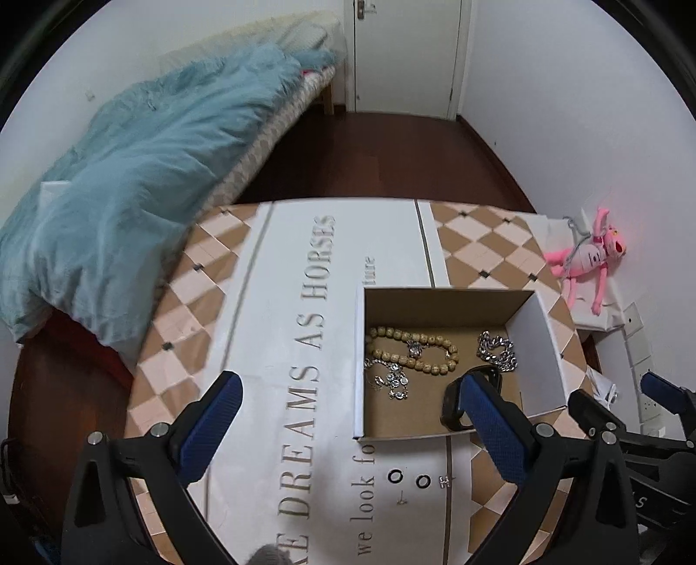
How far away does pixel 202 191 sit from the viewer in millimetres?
395

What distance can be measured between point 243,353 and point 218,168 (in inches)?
14.25

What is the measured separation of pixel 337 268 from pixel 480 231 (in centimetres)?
22.5

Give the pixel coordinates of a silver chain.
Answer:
(498,349)

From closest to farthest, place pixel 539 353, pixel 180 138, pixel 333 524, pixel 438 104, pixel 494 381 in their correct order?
pixel 333 524 → pixel 539 353 → pixel 494 381 → pixel 180 138 → pixel 438 104

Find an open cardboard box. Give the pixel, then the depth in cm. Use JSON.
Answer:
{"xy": [537, 342], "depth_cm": 20.9}

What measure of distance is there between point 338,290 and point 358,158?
1270 millimetres

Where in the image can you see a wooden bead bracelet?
(413, 354)

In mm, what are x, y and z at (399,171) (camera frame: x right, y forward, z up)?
(258, 1262, 645)

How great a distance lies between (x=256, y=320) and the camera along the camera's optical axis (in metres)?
0.28

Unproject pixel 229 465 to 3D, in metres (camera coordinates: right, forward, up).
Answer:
(-0.112, 0.195, -0.159)

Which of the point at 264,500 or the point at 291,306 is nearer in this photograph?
the point at 264,500

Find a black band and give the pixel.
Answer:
(455, 406)

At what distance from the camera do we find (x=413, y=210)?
0.39m

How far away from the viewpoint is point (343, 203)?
395 millimetres

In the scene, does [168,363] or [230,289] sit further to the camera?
[230,289]

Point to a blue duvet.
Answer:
(122, 208)

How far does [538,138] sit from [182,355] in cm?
145.2

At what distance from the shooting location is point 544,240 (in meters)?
0.69

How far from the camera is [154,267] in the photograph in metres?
0.28

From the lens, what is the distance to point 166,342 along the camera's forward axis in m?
0.26

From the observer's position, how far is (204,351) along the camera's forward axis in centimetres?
26.1
